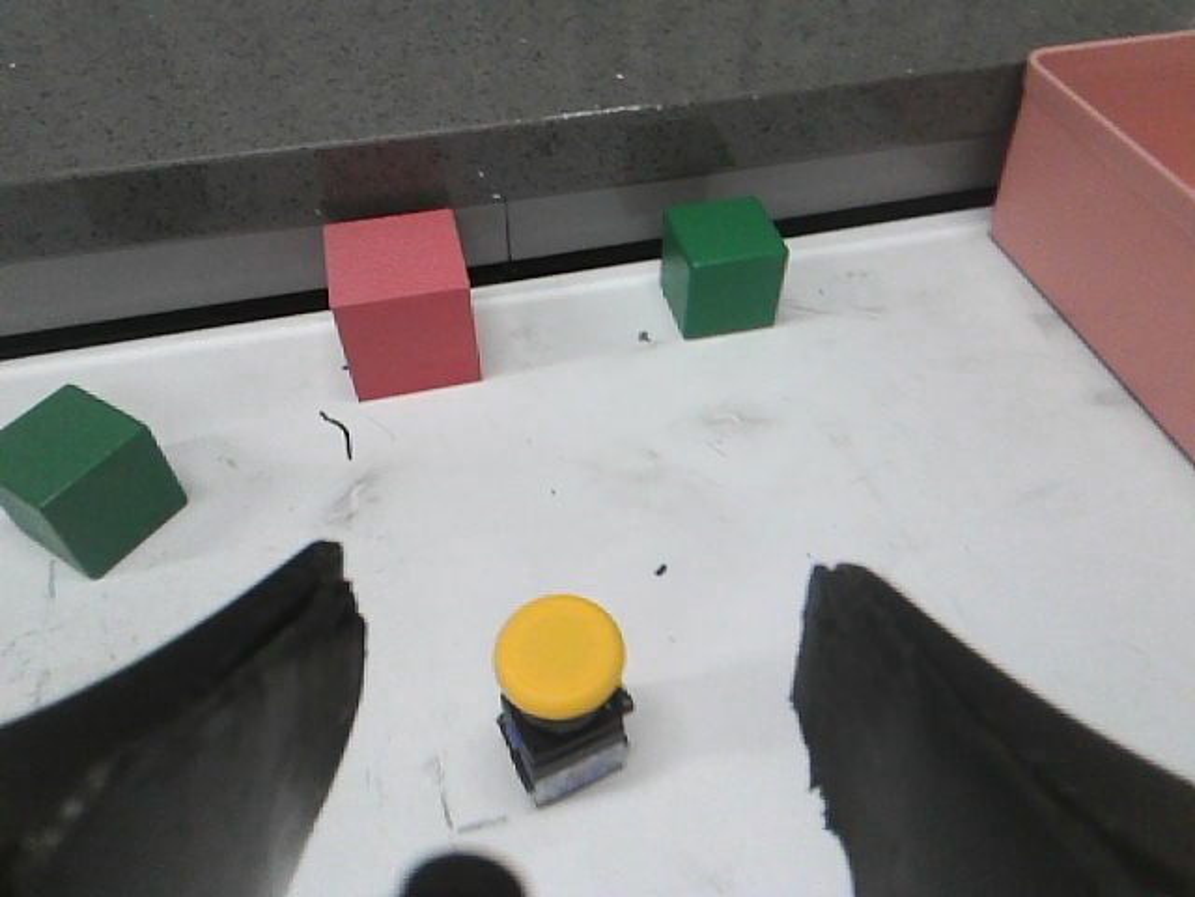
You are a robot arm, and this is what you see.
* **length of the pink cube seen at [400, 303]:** 3.2 inches
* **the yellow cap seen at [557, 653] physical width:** 1.5 inches
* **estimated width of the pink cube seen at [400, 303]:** 2.3 inches
